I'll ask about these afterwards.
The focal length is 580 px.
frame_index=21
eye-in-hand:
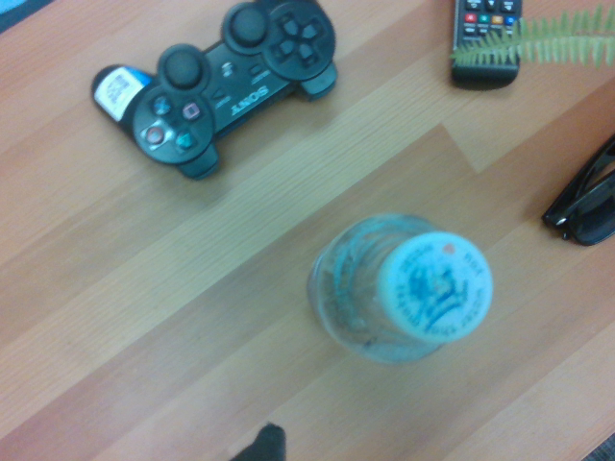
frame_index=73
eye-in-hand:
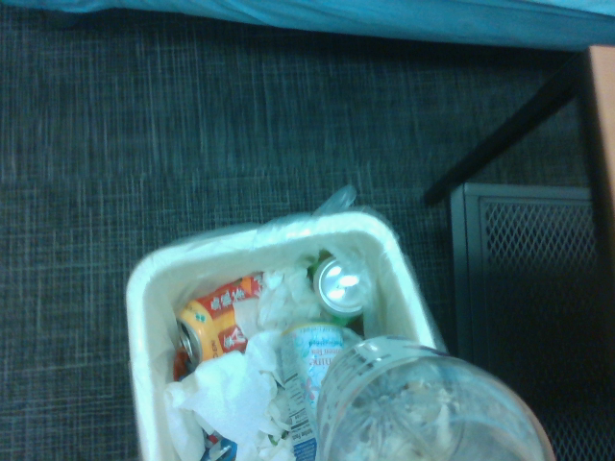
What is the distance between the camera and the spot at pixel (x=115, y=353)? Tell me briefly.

I'd estimate 64.6cm.

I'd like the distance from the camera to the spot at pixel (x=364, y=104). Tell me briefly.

About 73.8cm from the camera.

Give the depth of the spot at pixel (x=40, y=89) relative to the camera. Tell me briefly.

The camera is 69.9cm from the spot at pixel (x=40, y=89).

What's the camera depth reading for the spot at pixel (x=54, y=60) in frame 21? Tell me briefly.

38.9cm, roughly.

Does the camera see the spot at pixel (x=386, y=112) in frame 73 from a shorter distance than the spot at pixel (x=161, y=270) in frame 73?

Nope

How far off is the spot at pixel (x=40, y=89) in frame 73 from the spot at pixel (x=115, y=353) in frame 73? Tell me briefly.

Around 32.5cm.

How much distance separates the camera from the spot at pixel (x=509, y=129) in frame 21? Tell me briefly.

Depth: 40.8cm.

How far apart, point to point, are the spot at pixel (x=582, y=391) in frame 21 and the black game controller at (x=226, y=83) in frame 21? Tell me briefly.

Straight line: 30.4cm.

